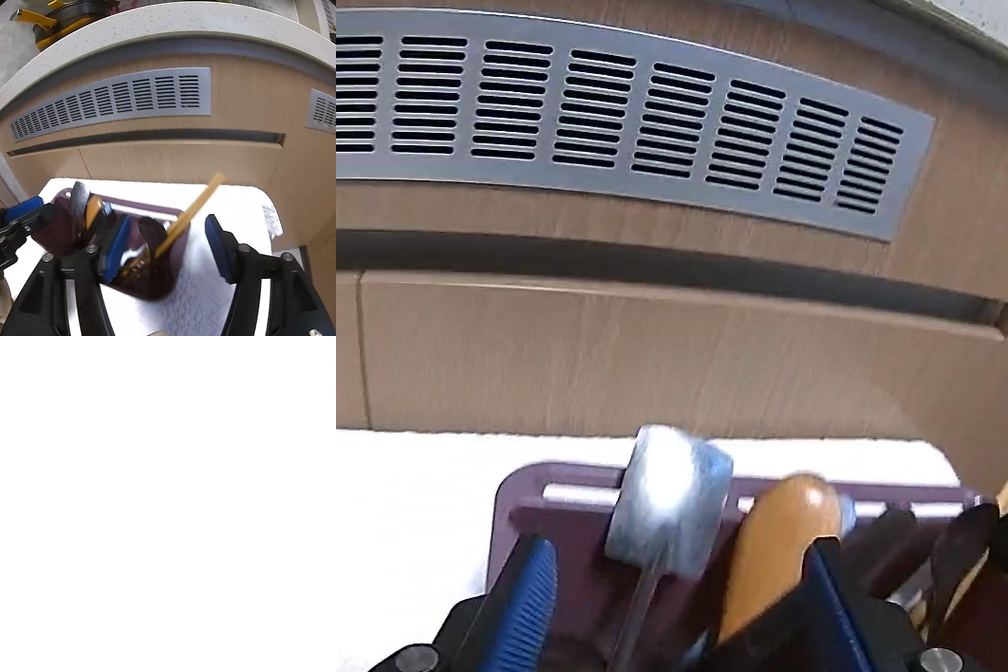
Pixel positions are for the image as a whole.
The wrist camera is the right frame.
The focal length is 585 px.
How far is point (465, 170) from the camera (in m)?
0.237
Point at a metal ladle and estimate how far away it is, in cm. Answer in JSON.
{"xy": [669, 509], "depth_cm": 16.7}
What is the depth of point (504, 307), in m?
0.288
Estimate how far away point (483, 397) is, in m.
0.316
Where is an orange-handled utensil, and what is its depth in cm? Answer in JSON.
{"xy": [773, 559], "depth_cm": 16.4}
